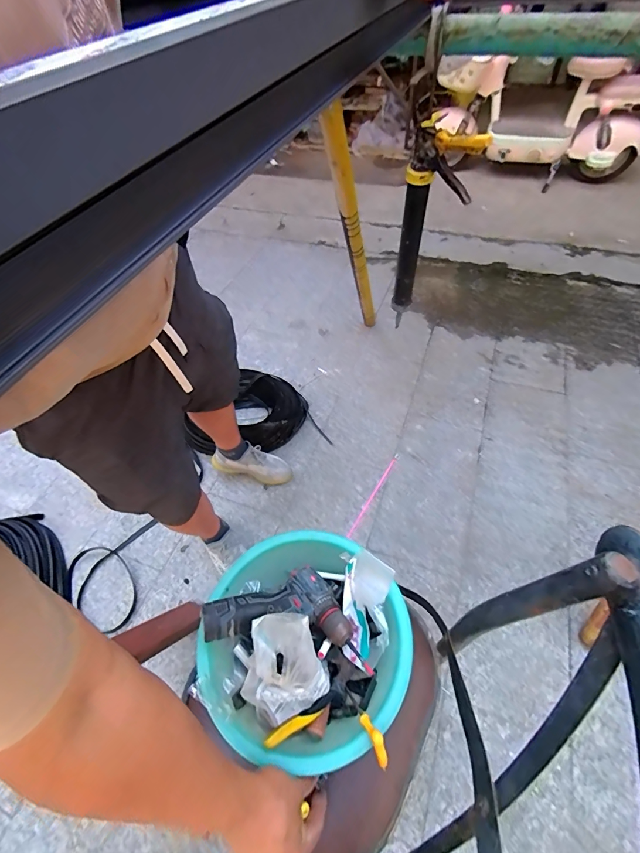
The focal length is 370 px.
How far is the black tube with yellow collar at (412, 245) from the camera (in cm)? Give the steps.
Edges: (414, 166), (396, 328)
Real span ≈ 41.5 cm
Span in pixels = sqrt((414 - 396)^2 + (328 - 166)^2) = 163 px
Depth = focal length * real span / span in pixels = 370 * 41.5 / 163 = 94.2 cm
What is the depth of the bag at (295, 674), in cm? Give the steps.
Edges: (276, 613), (276, 727)
Real span ≈ 14.7 cm
Span in pixels = 727 - 613 = 114 px
Depth = focal length * real span / span in pixels = 370 * 14.7 / 114 = 47.7 cm
